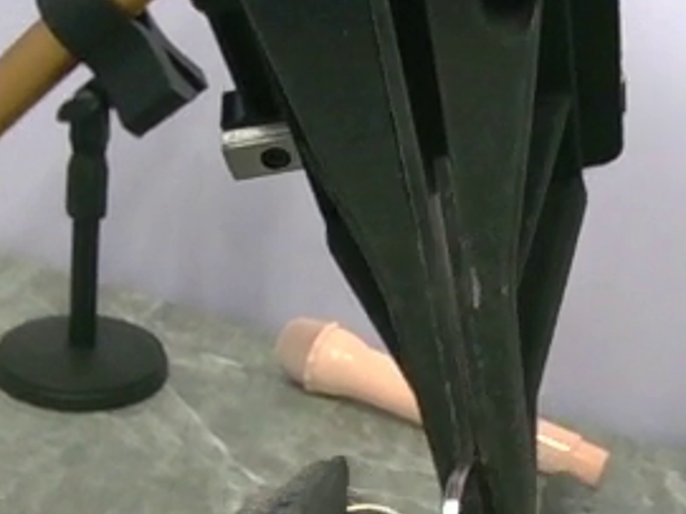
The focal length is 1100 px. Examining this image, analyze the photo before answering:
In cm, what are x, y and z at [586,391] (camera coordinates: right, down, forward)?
(18.2, 10.0, 79.7)

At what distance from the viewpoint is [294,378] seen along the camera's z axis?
754 mm

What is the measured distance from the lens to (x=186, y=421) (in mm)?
699

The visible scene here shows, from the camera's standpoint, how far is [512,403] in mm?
161

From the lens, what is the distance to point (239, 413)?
715mm

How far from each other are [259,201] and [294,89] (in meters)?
0.69

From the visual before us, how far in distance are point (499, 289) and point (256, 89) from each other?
0.244ft

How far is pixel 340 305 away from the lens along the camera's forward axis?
0.85 m

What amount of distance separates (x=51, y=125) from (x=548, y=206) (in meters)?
0.73

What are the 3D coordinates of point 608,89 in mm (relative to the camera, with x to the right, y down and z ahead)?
(50, -31, 203)

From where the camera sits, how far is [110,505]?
0.61m

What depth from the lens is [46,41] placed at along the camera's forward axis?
64.7cm

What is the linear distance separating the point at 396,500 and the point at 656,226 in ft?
0.87

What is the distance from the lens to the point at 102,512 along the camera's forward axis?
0.60 meters

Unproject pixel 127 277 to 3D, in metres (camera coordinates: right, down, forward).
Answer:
(-0.169, 0.018, 0.908)

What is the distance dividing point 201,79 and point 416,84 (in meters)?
0.53

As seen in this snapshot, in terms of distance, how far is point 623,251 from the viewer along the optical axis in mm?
753
